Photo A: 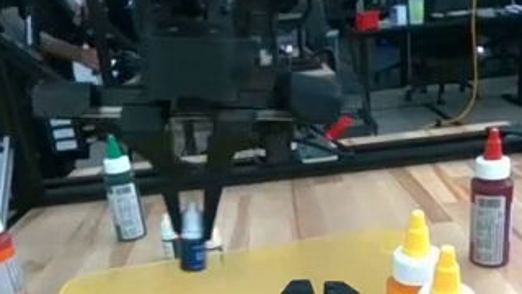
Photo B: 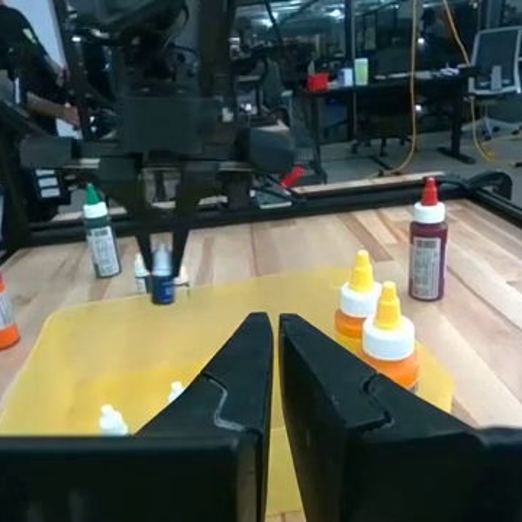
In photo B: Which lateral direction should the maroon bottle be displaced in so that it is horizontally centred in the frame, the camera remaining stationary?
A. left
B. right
A.
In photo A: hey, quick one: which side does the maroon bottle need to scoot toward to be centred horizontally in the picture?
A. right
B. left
B.
